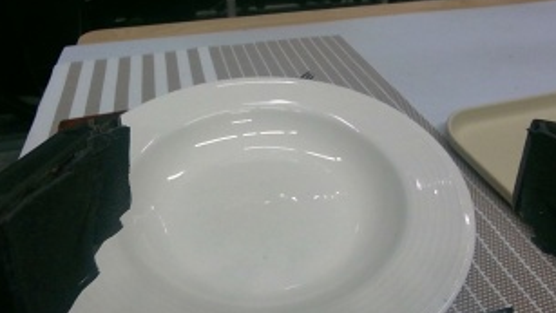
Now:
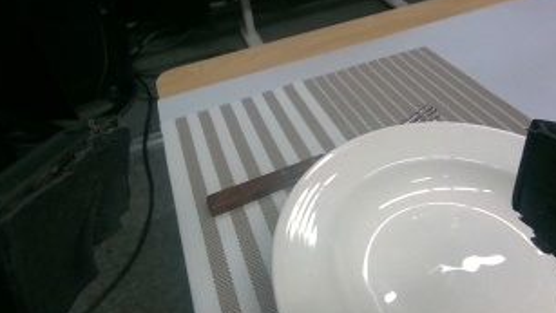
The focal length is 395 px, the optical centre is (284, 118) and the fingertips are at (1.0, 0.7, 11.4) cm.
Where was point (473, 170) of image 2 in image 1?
[319, 124]
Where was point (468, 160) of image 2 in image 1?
[314, 113]
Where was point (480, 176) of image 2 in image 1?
[323, 129]
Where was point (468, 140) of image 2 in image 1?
[319, 95]
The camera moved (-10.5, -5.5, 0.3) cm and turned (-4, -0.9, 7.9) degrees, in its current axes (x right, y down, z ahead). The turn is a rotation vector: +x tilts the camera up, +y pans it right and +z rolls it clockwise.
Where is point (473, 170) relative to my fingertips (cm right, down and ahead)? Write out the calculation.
Match in image 1: (319, 124)
Lens distortion: small
With the camera's turn undone = (319, 124) rotated by (4, 0.9, -7.9) degrees = (324, 91)
Parallax in x = 324 - 473 = -149 px
Pixels from centre = 324 - 284 = 40 px
Depth = (focal length * move right - pixels from centre * move ahead) / parallax = (395 * (-10.5) - 40 * 0.3) / (-149) = (-4147.5 - 12) / (-149) = -4159.5 / (-149) = 27.9 cm
Right of the camera ~ 13.5 cm
Down from the camera ~ 3.8 cm
Offset = (right, down, depth) - fingertips = (13.5, 3.8, 27.9) - (1.0, 0.7, 11.4) = (12.5, 3.1, 16.5) cm
Would the fingertips close on that exact spot? no
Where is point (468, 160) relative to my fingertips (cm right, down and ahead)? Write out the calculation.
Match in image 1: (314, 113)
Lens distortion: small
With the camera's turn undone = (314, 113) rotated by (4, 0.9, -7.9) degrees = (317, 81)
Parallax in x = 317 - 468 = -151 px
Pixels from centre = 317 - 284 = 33 px
Depth = (focal length * move right - pixels from centre * move ahead) / parallax = (395 * (-10.5) - 33 * 0.3) / (-151) = (-4147.5 - 9.9) / (-151) = -4157.4 / (-151) = 27.5 cm
Right of the camera = (x - centre x) * depth / focal length = (468 - 284) * 27.5 / 395 = 12.8 cm
Down from the camera = (y - centre y) * depth / focal length = (160 - 118) * 27.5 / 395 = 2.9 cm
Offset = (right, down, depth) - fingertips = (12.8, 2.9, 27.5) - (1.0, 0.7, 11.4) = (11.8, 2.2, 16.1) cm
Would the fingertips close on that exact spot? no
